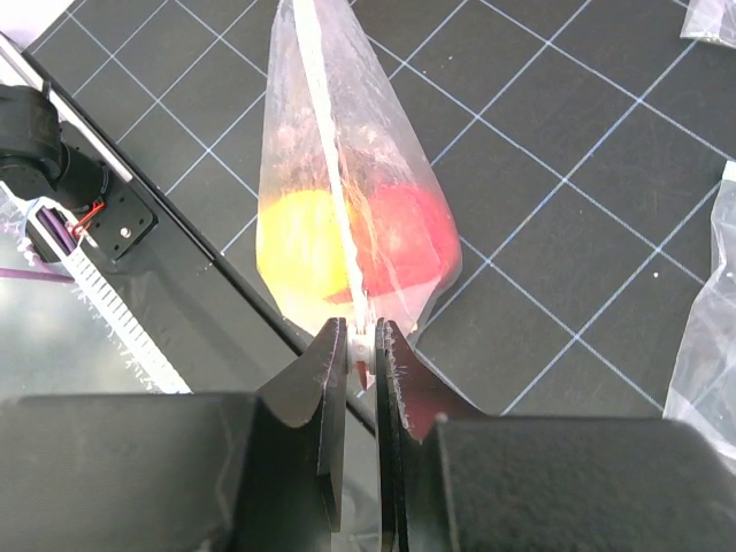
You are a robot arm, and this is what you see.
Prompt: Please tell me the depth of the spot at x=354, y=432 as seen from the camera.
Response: 42.0 cm

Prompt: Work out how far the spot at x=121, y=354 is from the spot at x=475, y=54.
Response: 49.6 cm

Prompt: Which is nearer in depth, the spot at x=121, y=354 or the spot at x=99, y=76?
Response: The spot at x=121, y=354

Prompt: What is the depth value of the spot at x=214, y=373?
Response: 45.6 cm

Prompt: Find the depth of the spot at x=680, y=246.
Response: 39.9 cm

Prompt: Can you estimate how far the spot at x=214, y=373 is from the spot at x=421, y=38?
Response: 42.0 cm

